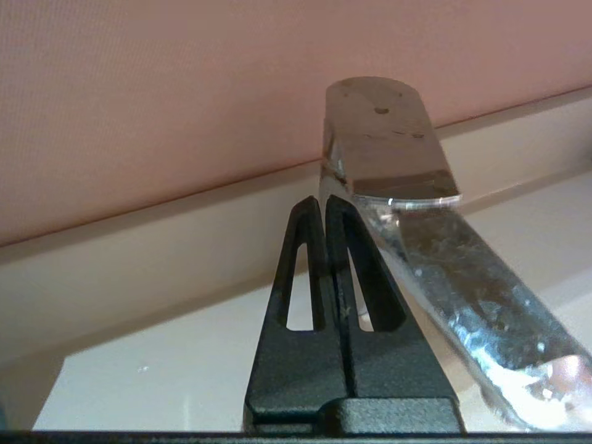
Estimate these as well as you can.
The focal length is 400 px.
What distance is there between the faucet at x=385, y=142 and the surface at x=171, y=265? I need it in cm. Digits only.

17.3

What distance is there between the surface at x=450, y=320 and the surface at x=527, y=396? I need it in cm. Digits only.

3.0

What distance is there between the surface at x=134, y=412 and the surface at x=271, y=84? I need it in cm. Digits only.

22.0

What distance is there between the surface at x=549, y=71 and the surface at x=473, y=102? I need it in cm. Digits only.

7.3

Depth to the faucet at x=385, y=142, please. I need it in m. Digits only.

0.151

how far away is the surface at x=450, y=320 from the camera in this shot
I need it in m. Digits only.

0.137

